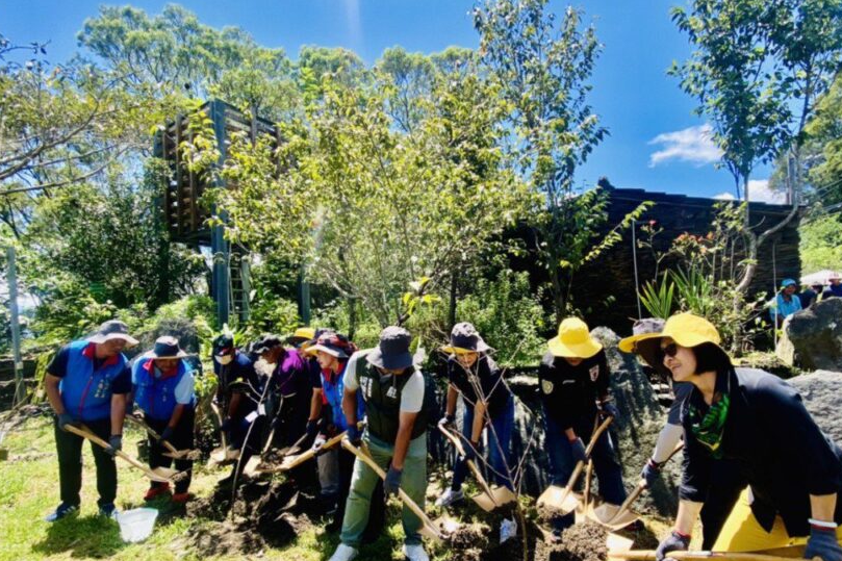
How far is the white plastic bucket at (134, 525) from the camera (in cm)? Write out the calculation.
Opposite edges: (115, 516), (157, 516)
True span ≈ 36.7 cm
Span in pixels = 157 − 115 = 42 px
Focal length ≈ 470 px
Distance from the camera = focal length × true span ÷ span in pixels = 470 × 36.7 ÷ 42 = 410.7 cm
